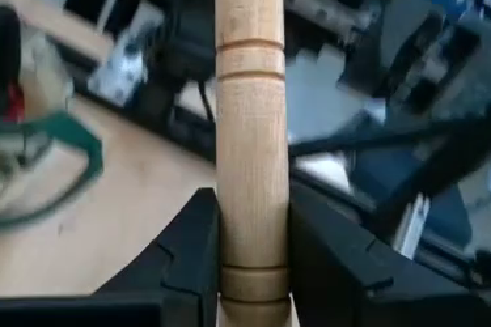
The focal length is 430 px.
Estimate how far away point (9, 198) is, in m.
0.323
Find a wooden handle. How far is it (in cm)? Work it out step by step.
Pixel: (252, 145)
Edges: (216, 162), (287, 161)
Size in the image = √((287 - 216)² + (162 - 161)²) = 71 px
Real size ≈ 1.6 cm
Distance = focal length · real size / size in the image = 430 · 1.6 / 71 = 9.7 cm
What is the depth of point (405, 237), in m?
0.548
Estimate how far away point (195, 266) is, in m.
0.066
